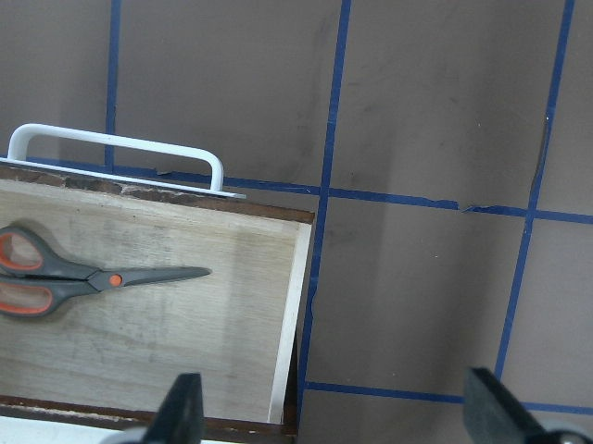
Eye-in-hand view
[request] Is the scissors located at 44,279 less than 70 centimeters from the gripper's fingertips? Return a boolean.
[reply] true
